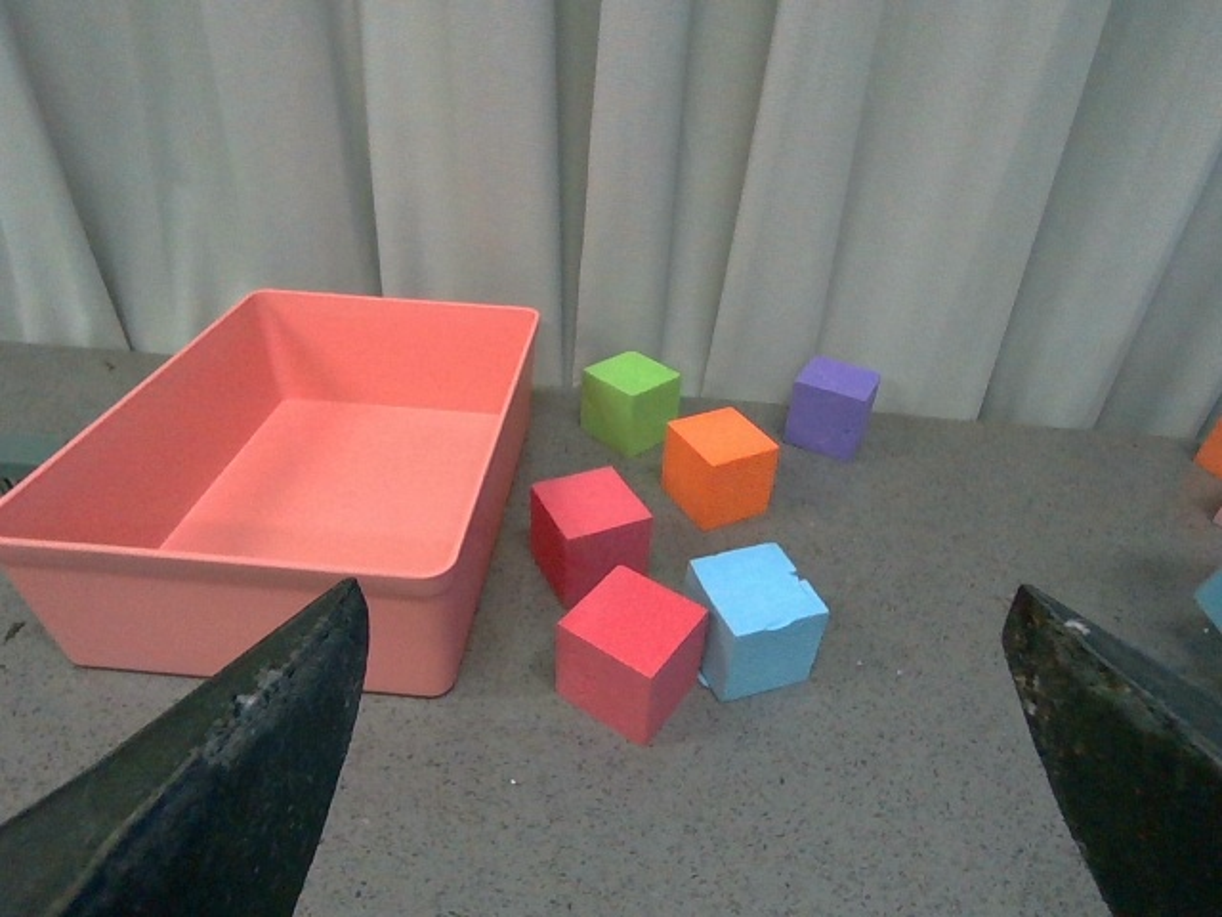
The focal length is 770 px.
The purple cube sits 24.7 in from the camera.
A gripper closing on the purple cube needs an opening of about 2.5 in.
